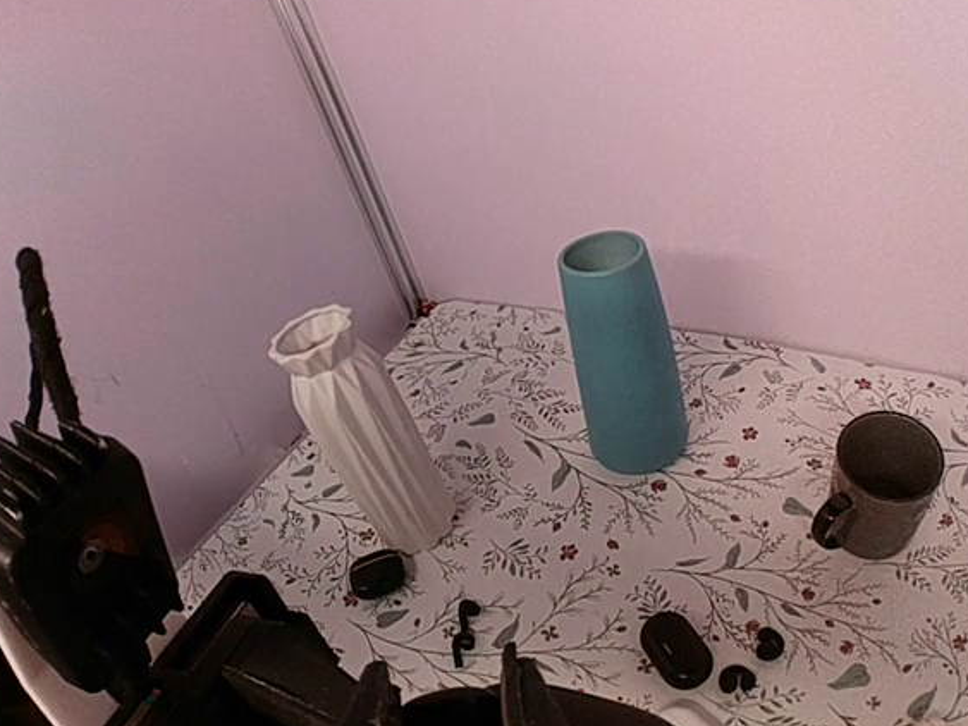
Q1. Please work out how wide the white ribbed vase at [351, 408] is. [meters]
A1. 0.075 metres

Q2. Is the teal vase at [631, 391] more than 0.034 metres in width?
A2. Yes

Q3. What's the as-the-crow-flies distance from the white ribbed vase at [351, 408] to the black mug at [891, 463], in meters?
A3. 0.441 metres

